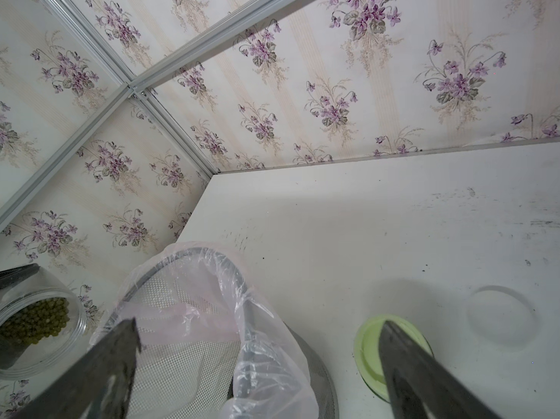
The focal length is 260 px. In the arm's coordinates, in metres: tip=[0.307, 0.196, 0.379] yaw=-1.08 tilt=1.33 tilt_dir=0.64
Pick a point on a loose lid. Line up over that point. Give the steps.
Loose lid: pixel (502, 315)
Where the gripper would land: below the picture
Gap right in the picture ≈ 0.150 m
Gap up in the picture ≈ 0.111 m
Picture right, in the arm's axes = (cos(yaw), sin(yaw)) = (cos(-1.08), sin(-1.08)) = (0.471, -0.882)
Picture up, in the arm's axes = (-sin(yaw), cos(yaw)) = (0.882, 0.471)
Move = gap right × picture right + gap up × picture up = 0.150 × (0.471, -0.882) + 0.111 × (0.882, 0.471) = (0.169, -0.080) m
Target = tip + move = (0.307, 0.196) + (0.169, -0.080) = (0.476, 0.116) m
Distance to move = √(0.169² + (-0.080)²) = 0.187 m
Lined up before moving (within 0.02 m)? 0.187 ≥ 0.02, so no
